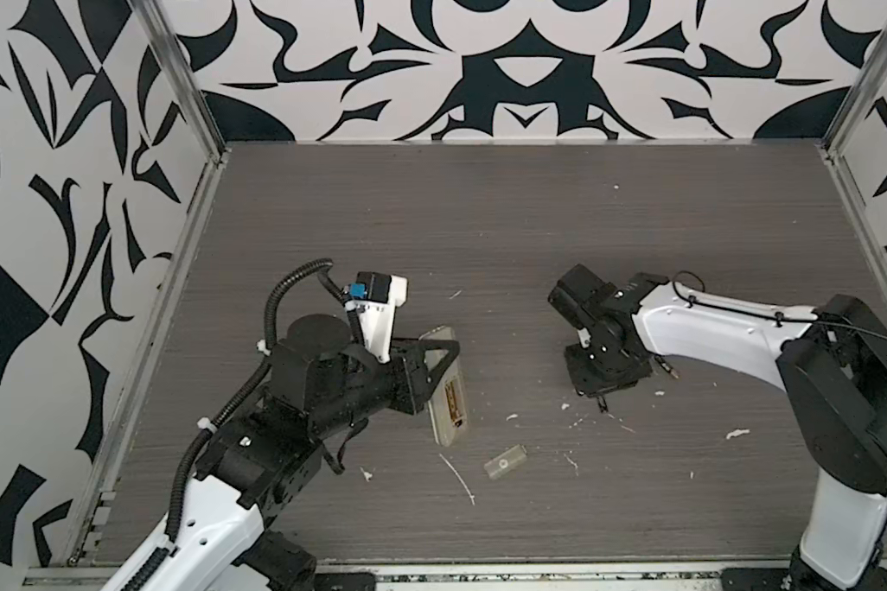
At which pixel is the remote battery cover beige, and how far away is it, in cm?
(516, 455), 86.6 cm
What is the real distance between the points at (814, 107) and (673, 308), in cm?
77.4
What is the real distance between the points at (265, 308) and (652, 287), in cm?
38.3
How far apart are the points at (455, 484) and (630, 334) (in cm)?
34.1
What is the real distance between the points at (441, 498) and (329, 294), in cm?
34.7
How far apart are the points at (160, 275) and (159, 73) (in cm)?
33.8
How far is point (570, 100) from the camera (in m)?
1.200
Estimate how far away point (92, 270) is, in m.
0.920
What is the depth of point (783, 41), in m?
1.113
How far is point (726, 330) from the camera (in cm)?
57.8
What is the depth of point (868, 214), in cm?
119.8
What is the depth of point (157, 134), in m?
1.087
